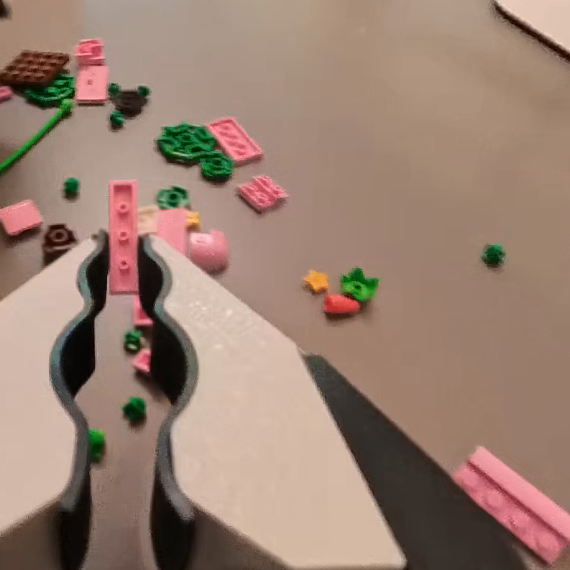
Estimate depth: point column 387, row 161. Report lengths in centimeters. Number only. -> 30.6
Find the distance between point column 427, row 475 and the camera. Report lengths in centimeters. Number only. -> 8.2
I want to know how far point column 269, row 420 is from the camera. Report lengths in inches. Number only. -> 3.3
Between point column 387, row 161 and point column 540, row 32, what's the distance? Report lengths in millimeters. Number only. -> 160
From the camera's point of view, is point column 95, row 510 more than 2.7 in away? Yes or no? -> Yes
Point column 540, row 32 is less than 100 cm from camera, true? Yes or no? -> Yes
